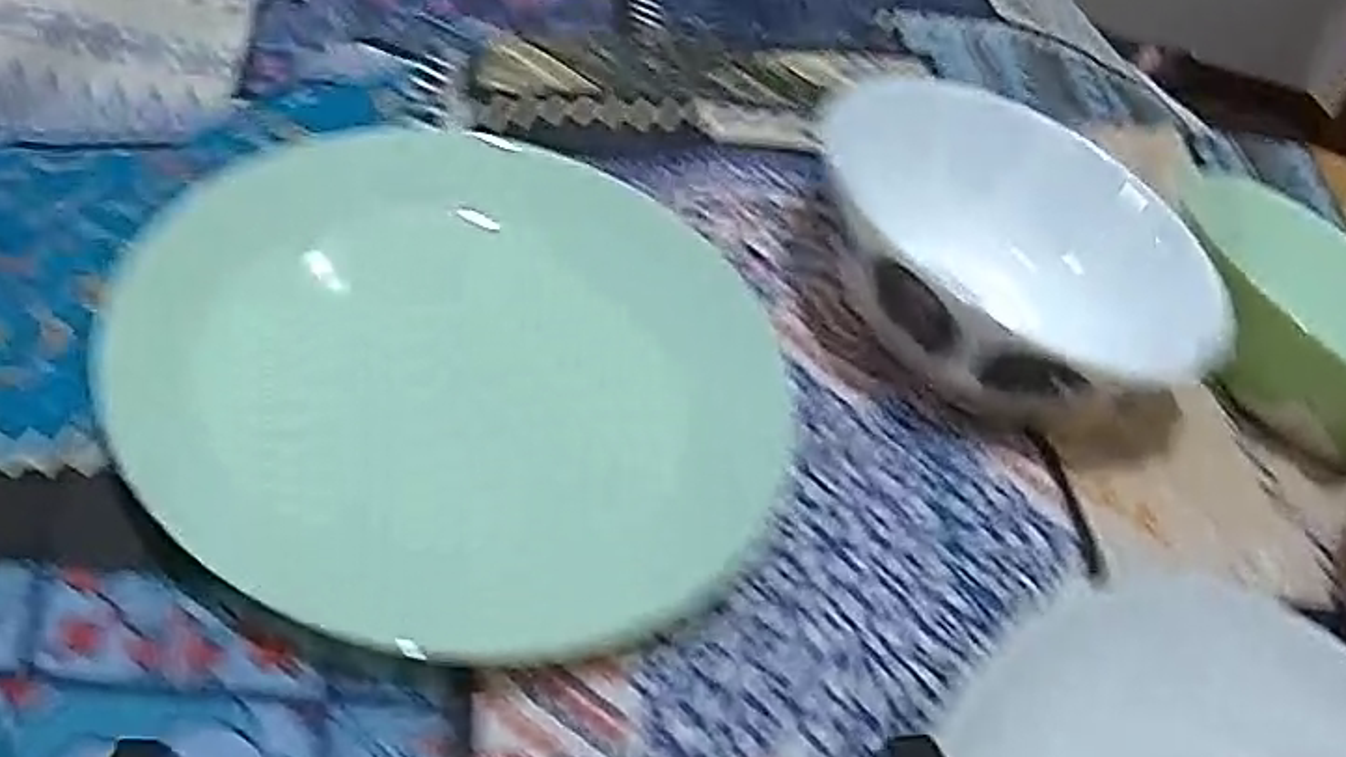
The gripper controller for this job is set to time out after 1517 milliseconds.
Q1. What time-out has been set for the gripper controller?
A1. The time-out is set to 1517 milliseconds.

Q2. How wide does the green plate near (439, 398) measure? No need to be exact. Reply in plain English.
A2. Somewhere near 18 centimeters.

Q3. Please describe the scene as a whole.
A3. A large pale green plate lies on a multicoloured patterned cloth. To its right are a white bowl with dark markings on its outside and part of a green bowl, while a pale round object is partly visible in the lower right corner. The image is somewhat blurred.

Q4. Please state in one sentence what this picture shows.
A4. The picture shows pale green and white dishes resting on a colourful patterned cloth.

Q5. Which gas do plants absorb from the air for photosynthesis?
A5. Carbon dioxide

